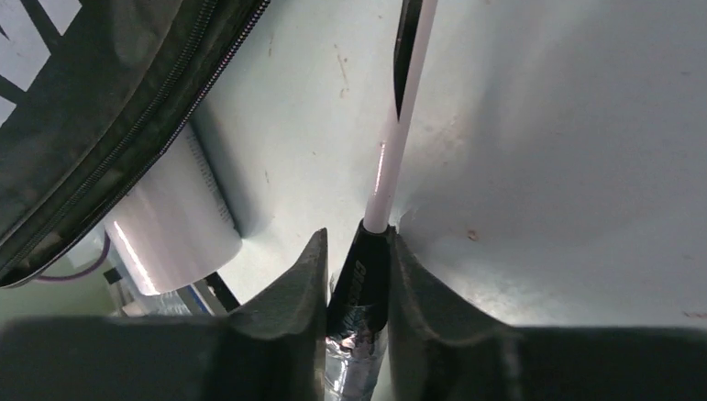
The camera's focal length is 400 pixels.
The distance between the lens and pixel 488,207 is 4.6 in.
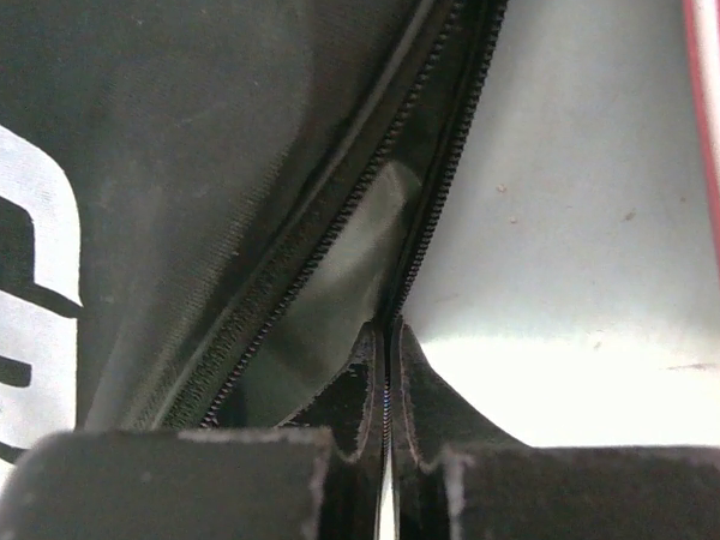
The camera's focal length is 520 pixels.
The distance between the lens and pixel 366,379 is 3.9 in.
